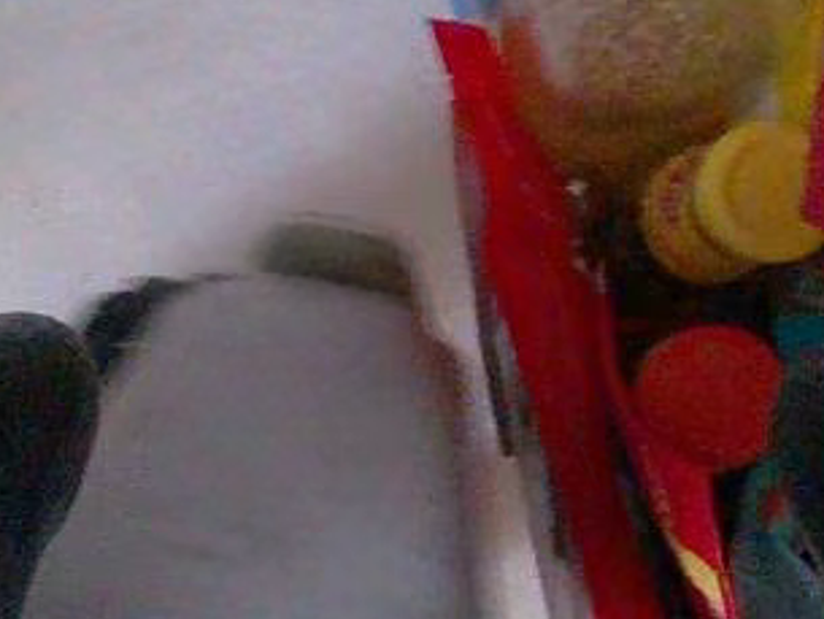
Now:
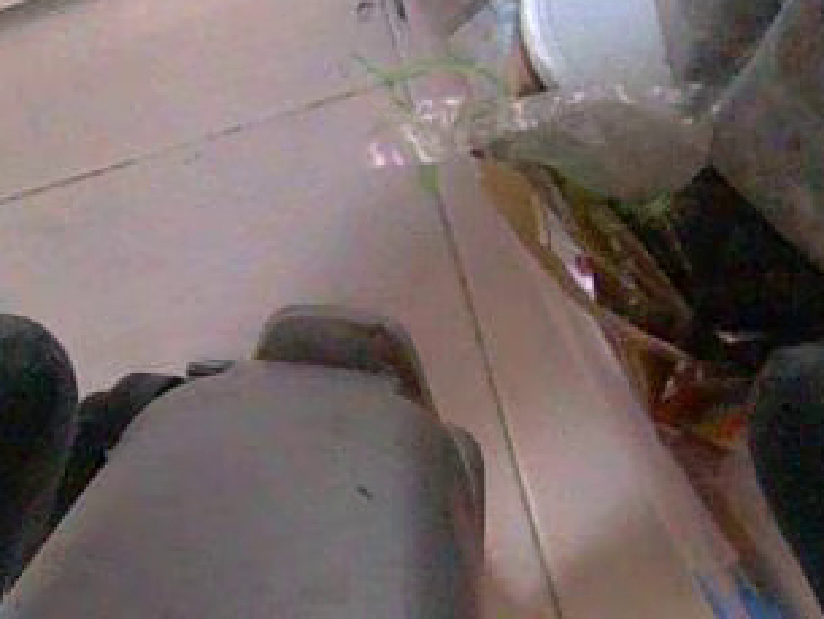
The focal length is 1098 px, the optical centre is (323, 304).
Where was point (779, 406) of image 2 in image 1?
on the gripper
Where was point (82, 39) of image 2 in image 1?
out of view
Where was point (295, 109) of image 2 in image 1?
out of view
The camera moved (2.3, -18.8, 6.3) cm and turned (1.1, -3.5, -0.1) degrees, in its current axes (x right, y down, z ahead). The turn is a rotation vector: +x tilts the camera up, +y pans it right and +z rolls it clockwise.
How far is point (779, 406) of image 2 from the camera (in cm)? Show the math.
Same point in image 1: it moves with the camera, so can't triangulate
Estimated depth ≈ 9.9 cm
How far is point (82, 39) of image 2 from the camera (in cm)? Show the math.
Same point in image 1: out of view, so can't triangulate
Estimated depth ≈ 53.4 cm
